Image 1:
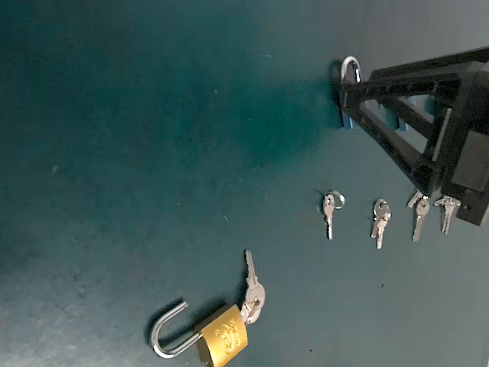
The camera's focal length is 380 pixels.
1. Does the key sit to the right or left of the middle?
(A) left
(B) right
B
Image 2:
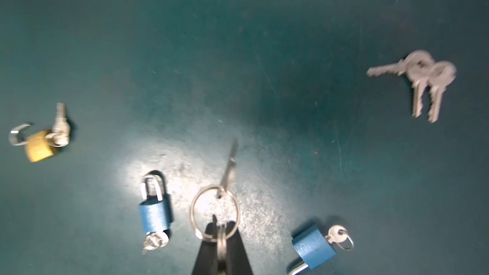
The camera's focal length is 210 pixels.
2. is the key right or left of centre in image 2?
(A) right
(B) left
A
